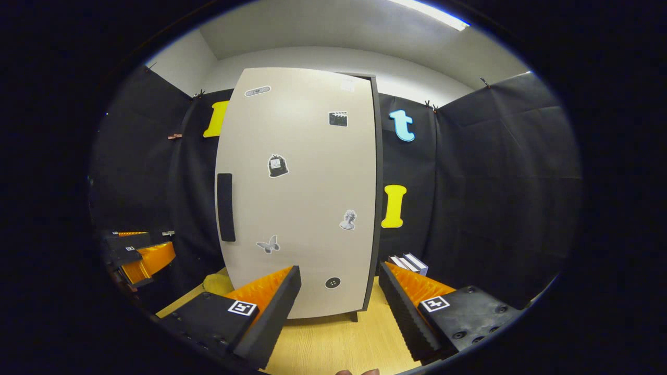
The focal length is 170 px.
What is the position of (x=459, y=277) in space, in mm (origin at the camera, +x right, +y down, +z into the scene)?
(748, 582, 663)

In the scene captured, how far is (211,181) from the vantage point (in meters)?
0.739

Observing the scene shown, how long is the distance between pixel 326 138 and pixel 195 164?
87.2 cm

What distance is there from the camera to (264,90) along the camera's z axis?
0.929 ft

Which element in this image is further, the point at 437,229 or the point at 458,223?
the point at 437,229

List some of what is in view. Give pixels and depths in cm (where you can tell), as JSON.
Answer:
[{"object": "yellow coaster", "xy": [219, 284], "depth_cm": 43.1}, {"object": "wooden tabletop", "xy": [333, 344]}, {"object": "black handle", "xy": [225, 207]}]

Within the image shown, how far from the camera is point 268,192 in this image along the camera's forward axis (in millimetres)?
306

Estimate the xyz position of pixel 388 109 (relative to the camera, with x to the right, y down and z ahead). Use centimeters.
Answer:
(37.4, -64.0, 98.2)

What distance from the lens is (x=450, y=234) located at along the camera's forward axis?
834 millimetres

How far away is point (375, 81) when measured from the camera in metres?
0.387

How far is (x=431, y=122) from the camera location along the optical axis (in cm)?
102.2

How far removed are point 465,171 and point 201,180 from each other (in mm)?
1518

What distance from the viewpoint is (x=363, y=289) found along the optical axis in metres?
0.398

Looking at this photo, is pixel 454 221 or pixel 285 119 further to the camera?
pixel 454 221

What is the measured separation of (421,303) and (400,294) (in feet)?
0.079

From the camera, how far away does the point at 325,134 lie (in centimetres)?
34.0

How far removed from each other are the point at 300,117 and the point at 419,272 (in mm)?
653

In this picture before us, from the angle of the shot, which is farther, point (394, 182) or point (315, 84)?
point (394, 182)
